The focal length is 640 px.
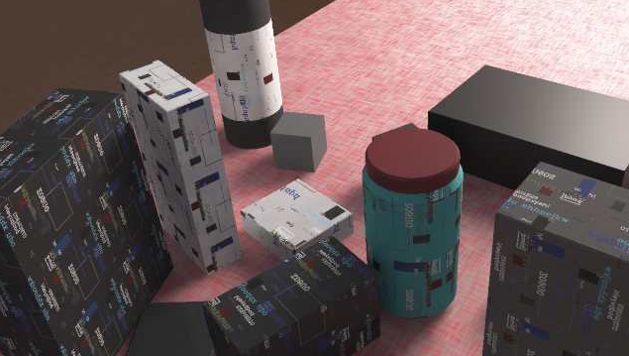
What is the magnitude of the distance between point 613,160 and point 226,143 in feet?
1.46

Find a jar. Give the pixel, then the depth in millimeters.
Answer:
(413, 219), 478 millimeters

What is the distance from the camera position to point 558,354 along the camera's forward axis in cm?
35.0

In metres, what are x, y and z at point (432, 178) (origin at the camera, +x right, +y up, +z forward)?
(0.086, 0.000, 0.462)

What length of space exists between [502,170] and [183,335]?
362 mm

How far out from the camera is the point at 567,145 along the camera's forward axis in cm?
62.3

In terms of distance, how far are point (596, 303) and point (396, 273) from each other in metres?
0.21

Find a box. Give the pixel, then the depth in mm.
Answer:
(295,219), 630 mm

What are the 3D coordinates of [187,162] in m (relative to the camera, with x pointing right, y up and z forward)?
(-0.106, 0.013, 0.543)

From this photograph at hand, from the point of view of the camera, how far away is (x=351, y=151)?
0.77 m

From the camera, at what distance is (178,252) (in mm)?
647

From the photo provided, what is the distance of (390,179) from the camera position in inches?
18.41

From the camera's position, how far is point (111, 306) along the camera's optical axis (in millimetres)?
533

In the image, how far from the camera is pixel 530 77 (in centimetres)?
74.1

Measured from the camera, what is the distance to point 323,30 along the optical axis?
3.507 ft
